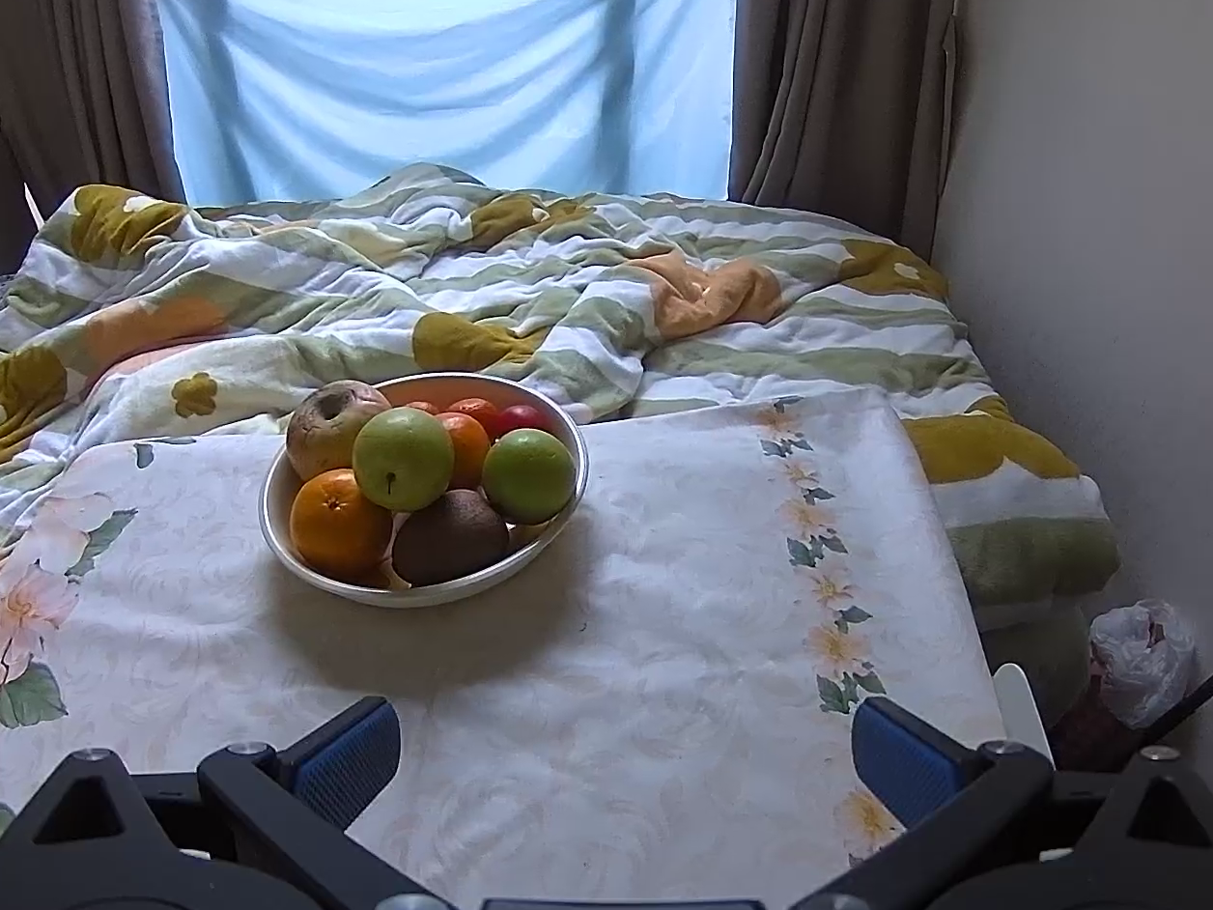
In terms of distance to the camera, which is greater: the bowl or the large green apple at (404, 452)? -> The more distant is the bowl.
What's the distance from my viewpoint to the brown kiwi-like fruit at (457, 535)? Give it in mm. -> About 363 mm.
If I'm looking through this camera, how far away is the plastic bag? Give it in mm. -> I'd estimate 668 mm.
wondering how long the brown kiwi-like fruit at (457, 535) is
Give it in mm. -> It measures roughly 62 mm.
How wide is the brown kiwi-like fruit at (457, 535) from the gripper's point of view? Give it in mm. -> Just about 40 mm.
